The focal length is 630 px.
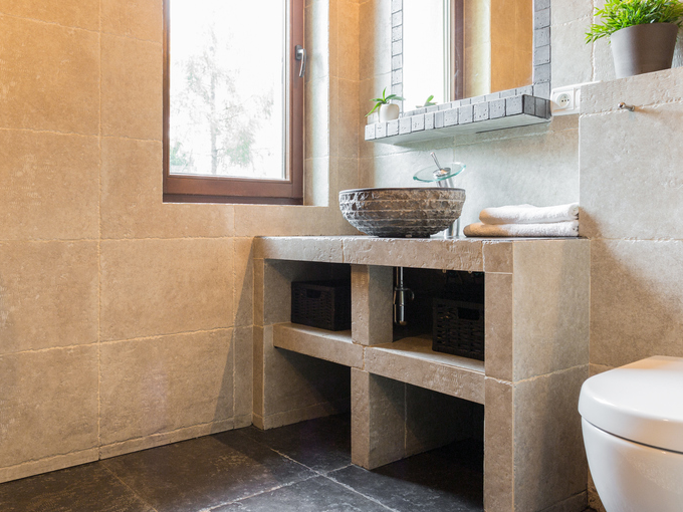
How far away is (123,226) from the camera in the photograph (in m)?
2.10

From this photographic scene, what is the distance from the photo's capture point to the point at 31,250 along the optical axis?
1.90 meters

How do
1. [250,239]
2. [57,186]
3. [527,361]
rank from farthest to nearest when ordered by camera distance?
[250,239] → [57,186] → [527,361]

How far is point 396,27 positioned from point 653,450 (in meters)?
2.01

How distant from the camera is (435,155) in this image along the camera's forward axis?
250cm

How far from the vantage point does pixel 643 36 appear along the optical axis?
1.69m

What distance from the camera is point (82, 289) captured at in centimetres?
201

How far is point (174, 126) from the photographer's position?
2362mm

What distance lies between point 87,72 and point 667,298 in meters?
1.83

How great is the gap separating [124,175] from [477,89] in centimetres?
130

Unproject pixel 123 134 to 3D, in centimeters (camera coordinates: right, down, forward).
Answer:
(-75, -42, 209)

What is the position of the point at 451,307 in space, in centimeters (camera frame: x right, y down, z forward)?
(32, 15, 188)

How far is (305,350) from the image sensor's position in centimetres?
229

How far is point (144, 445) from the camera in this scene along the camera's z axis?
220 centimetres

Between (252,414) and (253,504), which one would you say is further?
(252,414)

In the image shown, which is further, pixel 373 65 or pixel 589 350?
pixel 373 65

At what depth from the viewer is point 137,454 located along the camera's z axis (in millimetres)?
2158

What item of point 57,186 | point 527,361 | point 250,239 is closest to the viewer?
point 527,361

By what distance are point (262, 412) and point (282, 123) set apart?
122cm

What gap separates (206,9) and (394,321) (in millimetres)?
1434

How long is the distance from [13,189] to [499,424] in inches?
61.0

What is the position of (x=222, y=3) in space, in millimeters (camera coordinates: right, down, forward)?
(-488, -1030, 2498)

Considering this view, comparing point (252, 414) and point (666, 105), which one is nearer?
point (666, 105)
